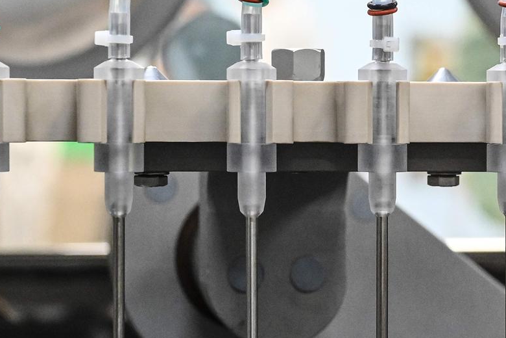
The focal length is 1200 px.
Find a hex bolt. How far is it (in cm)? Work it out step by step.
Pixel: (299, 64)
Edge pixels: (272, 62), (324, 66)
Size in pixels = sqrt((324 - 272)^2 + (66 - 62)^2) = 52 px
True size ≈ 1.9 cm
Depth = focal length * true size / size in pixels = 1200 * 1.9 / 52 = 43.8 cm
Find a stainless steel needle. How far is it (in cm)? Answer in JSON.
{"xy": [252, 298], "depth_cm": 37.9}
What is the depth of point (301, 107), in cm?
38.2
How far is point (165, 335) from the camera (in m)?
0.541
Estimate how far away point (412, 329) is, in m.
0.561
